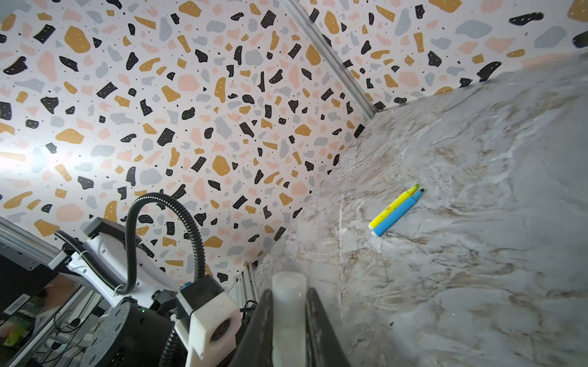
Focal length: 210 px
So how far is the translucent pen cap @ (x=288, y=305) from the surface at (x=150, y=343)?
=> approximately 20.7 cm
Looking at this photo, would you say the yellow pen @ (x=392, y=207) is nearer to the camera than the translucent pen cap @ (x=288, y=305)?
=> no
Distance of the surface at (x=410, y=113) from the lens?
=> approximately 60.4 cm
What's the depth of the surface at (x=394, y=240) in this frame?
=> approximately 37.3 cm
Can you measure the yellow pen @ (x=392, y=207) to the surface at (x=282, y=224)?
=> approximately 45.9 cm
